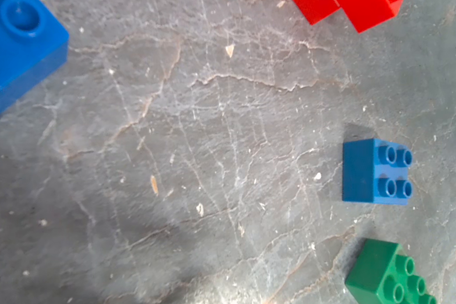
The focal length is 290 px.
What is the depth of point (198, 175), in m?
0.122
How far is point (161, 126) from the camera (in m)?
0.115
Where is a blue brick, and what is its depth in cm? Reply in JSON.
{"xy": [375, 161], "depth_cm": 15.5}
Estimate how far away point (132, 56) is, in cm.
11.0
